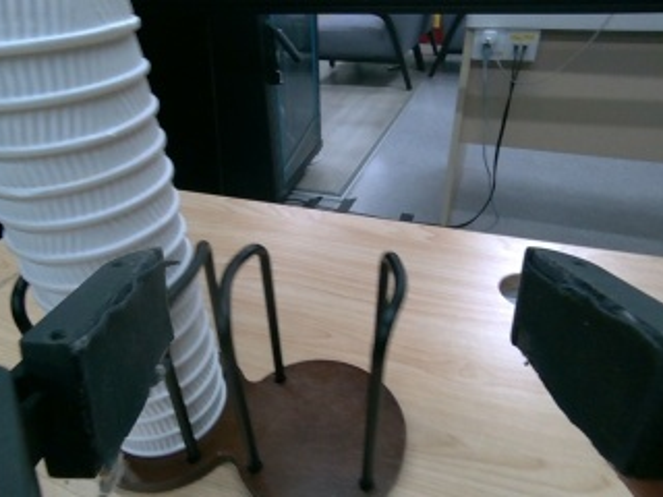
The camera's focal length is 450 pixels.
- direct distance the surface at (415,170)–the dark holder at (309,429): 195.5 cm
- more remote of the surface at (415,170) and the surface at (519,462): the surface at (415,170)
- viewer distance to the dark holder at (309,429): 27.6 cm
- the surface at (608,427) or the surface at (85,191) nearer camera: the surface at (608,427)
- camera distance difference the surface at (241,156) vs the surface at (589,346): 147.7 cm
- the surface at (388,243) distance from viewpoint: 46.3 cm
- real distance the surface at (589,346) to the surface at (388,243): 38.7 cm
